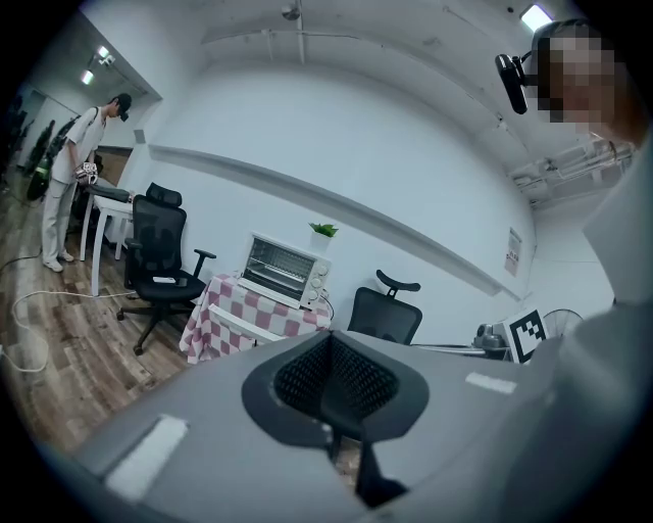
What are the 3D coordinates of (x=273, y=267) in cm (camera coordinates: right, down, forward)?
(-33.8, 5.3, 93.6)

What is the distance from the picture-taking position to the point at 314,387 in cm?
8.3

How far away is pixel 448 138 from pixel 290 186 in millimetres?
1744

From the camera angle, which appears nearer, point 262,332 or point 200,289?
point 262,332

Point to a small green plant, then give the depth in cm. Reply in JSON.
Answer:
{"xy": [323, 230], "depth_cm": 73.1}

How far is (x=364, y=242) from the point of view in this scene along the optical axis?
1304 millimetres

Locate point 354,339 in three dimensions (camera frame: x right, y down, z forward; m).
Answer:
(0.018, 0.054, 0.095)

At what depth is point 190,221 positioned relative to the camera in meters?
1.219

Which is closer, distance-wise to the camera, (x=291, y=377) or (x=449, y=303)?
(x=291, y=377)

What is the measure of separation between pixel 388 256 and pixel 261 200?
48.49 inches

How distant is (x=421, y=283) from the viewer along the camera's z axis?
52.28 inches

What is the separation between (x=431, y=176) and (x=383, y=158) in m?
0.476

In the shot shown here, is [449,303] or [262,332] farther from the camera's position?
[449,303]

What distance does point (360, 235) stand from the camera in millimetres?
1302

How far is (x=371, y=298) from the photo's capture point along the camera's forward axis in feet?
3.755

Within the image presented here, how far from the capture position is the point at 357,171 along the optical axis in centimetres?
111.9

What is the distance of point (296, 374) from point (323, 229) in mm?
692

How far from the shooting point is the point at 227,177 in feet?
4.064
